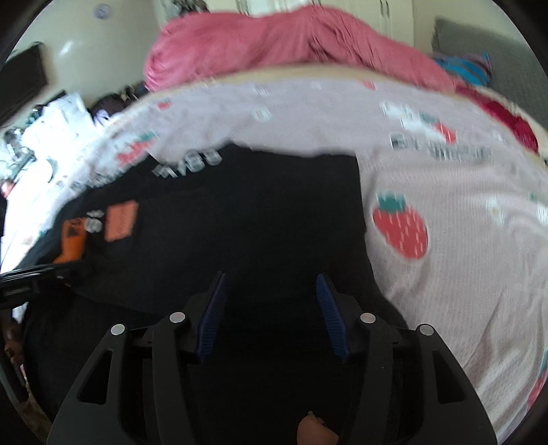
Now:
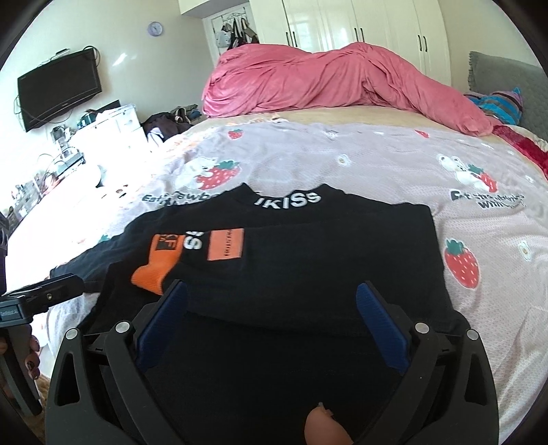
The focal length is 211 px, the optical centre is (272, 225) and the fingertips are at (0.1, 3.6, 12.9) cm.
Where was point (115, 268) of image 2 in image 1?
[41, 262]
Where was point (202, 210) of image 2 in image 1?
[110, 189]
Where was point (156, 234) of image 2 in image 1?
[66, 220]
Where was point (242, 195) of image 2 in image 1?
[145, 167]
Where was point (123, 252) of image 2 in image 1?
[49, 245]
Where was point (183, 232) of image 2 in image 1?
[85, 214]
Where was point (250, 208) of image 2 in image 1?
[150, 180]
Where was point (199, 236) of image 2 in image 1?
[100, 218]
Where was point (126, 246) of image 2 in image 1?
[52, 238]
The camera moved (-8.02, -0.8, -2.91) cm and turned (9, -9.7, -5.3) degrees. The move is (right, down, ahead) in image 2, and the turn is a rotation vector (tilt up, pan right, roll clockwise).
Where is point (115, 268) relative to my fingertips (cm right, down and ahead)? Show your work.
In image 1: (41, 262)
Lens distortion: too large to triangulate
Depth by eye ≈ 21.4 cm
Right of the camera ≈ -20.4 cm
Down from the camera ≈ 5.6 cm
From the fingertips = (right, down, depth) − fingertips = (-20.4, 5.6, 21.4) − (0.1, 3.6, 12.9) = (-20.5, 2.0, 8.5) cm
Between the fingers? no
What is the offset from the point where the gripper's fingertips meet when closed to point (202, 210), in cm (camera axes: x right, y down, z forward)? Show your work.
In image 1: (110, 189)
Lens distortion: too large to triangulate
Depth by eye ≈ 30.1 cm
Right of the camera ≈ -10.4 cm
Down from the camera ≈ -2.1 cm
From the fingertips = (right, down, depth) − fingertips = (-10.4, -2.1, 30.1) − (0.1, 3.6, 12.9) = (-10.5, -5.7, 17.2) cm
Between the fingers? no
